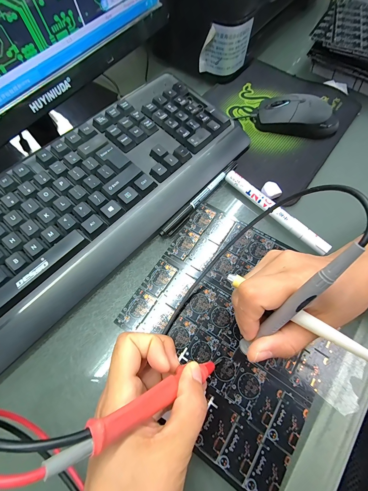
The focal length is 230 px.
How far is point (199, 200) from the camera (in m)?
0.277
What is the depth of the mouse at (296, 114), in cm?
32.5
